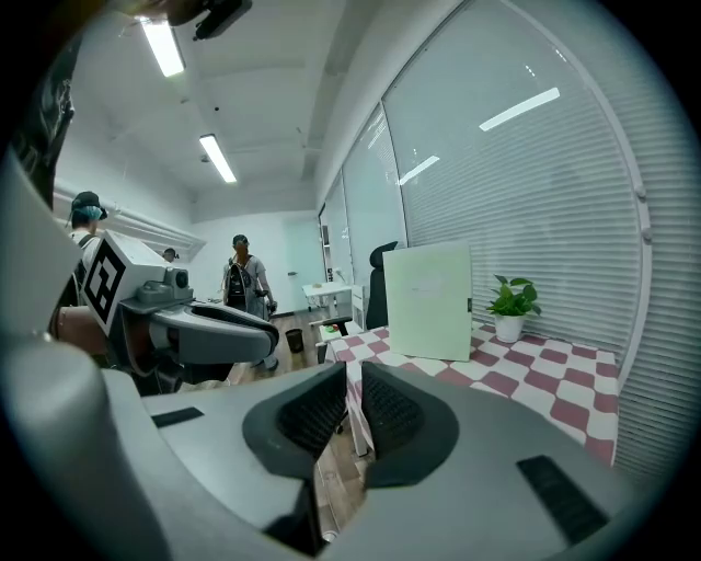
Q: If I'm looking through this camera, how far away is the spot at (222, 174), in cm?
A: roughly 209.2 centimeters
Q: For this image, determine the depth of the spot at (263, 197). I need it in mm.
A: roughly 3433 millimeters
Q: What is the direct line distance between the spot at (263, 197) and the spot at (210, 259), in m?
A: roughly 1.906 meters
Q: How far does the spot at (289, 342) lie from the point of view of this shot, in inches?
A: roughly 78.7 inches
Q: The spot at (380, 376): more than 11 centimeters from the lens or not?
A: nope
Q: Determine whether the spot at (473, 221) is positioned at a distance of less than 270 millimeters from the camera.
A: nope
